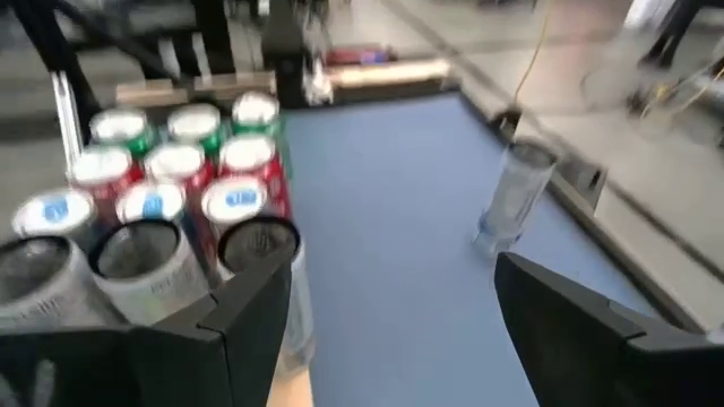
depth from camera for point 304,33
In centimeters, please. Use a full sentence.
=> In this image, the depth of point 304,33 is roughly 68.1 centimeters.
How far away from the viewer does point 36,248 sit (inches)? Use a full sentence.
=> Measured from the camera, point 36,248 is 9.1 inches away.
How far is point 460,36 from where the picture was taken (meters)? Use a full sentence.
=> From where the picture was taken, point 460,36 is about 3.549 meters away.
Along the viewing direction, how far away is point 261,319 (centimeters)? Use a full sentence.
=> In camera coordinates, point 261,319 has a depth of 7.8 centimeters.
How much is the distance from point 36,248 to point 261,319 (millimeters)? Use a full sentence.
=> Point 36,248 and point 261,319 sit about 242 millimeters from each other.
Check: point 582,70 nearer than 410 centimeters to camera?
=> yep
